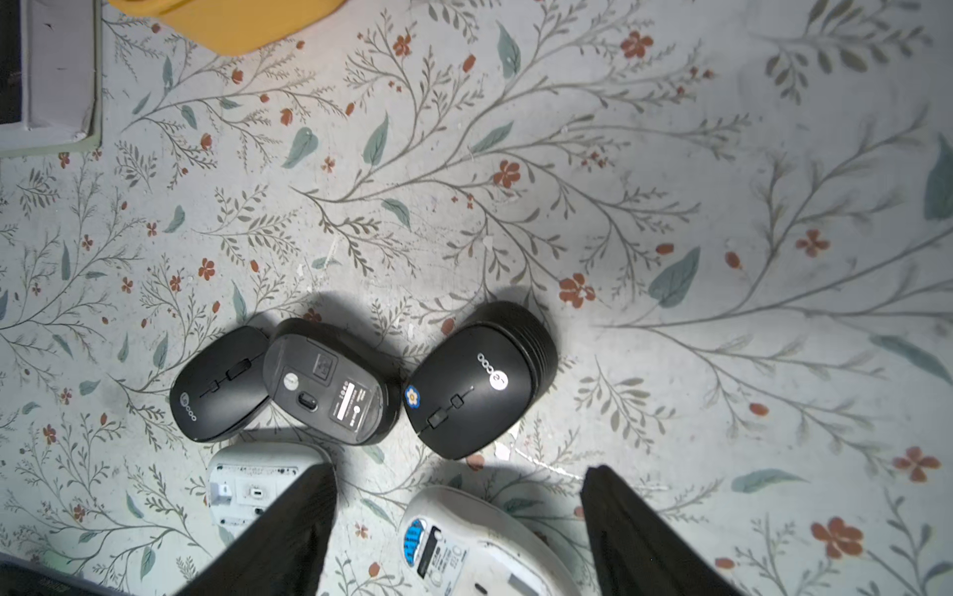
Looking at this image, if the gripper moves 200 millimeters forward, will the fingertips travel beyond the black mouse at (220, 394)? yes
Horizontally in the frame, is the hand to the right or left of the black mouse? right
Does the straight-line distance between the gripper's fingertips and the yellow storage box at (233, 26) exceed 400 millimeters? no
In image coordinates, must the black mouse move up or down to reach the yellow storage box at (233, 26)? up
